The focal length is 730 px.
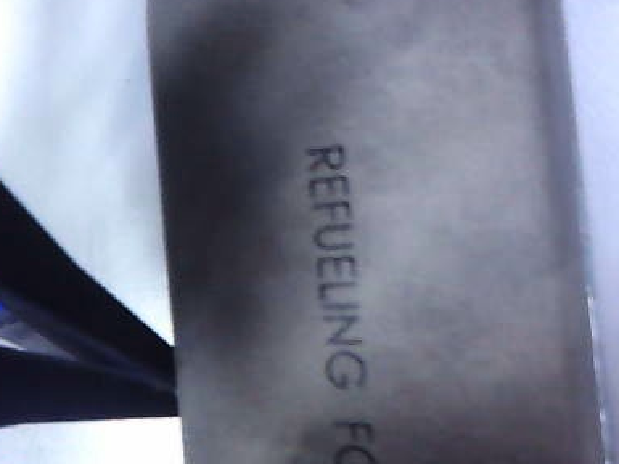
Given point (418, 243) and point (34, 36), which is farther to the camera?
point (34, 36)

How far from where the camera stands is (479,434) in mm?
101

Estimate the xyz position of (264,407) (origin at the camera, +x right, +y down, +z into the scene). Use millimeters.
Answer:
(-7, 28, 116)

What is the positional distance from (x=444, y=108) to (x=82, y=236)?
0.348ft

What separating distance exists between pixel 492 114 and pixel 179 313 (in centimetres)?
6.0

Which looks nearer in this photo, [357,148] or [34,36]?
[357,148]

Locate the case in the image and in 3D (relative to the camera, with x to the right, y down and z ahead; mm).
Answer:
(410,203), at (14, -4, 104)

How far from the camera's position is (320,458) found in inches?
4.42

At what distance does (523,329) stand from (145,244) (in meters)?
0.10

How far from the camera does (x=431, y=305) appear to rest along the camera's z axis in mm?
104

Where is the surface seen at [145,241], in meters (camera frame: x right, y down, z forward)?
(-0.038, 0.002, 0.168)

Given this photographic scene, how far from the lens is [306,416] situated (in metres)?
0.11

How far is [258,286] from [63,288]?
3.0 cm

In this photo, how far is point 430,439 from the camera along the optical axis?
104mm

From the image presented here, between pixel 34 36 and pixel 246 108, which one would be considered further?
pixel 34 36

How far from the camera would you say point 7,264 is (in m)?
0.10

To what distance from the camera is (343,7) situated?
10.8cm

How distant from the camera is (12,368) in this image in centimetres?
10.4
